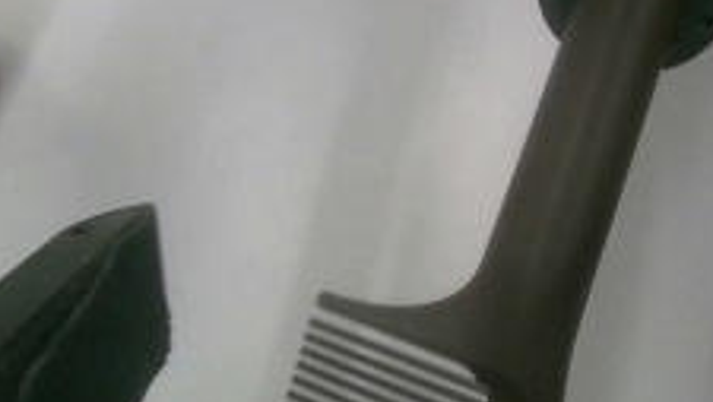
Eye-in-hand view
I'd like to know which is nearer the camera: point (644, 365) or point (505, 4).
point (644, 365)
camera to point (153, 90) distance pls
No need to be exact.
23 centimetres
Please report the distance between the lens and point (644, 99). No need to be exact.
12 centimetres
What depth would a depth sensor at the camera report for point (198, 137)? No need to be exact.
23 centimetres
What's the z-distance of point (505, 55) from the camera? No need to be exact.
23 centimetres
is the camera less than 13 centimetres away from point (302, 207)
no
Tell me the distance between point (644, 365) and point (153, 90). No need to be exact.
18 centimetres
